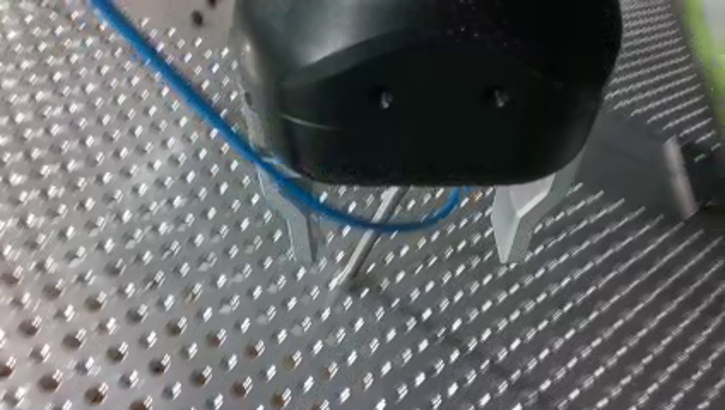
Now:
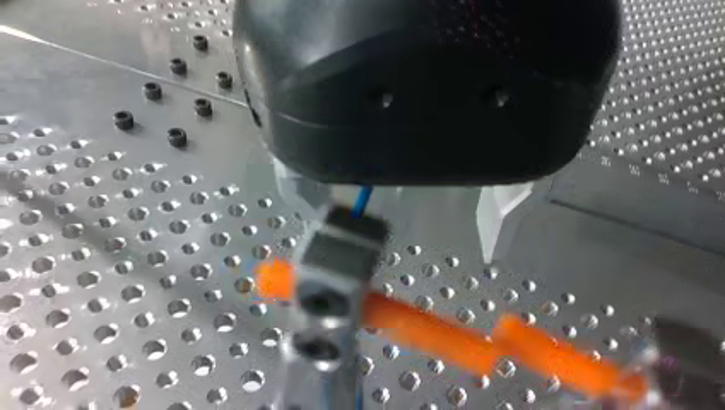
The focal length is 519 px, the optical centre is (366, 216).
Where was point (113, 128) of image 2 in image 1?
[187, 26]
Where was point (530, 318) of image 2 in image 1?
hidden
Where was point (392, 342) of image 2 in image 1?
hidden
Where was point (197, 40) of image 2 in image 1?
out of view
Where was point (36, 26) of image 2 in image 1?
out of view
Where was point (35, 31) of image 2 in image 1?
out of view
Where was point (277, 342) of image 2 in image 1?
hidden
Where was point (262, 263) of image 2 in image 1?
hidden
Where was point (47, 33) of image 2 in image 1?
out of view
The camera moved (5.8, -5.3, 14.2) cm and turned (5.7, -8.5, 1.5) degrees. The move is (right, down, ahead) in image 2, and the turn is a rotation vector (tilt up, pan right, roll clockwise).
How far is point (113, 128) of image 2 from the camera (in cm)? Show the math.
Same point in image 1: (187, 26)
Lens distortion: small
Corrected for the turn = (187, 26) rotated by (-5.7, 8.5, -1.5) degrees = (270, 92)
Disparity in x = 270 - 113 = 157 px
Pixels from centre = 270 - 366 = -96 px
Depth = (focal length × move right - pixels from centre × move ahead) / disparity = (519 × 5.8 - (-96) × 14.2) / 157 = (3010.2 - (-1363.2)) / 157 = 4373.4 / 157 = 27.9 cm
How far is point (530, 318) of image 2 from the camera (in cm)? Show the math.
Same point in image 1: hidden, so can't triangulate
Depth ≈ 24.8 cm
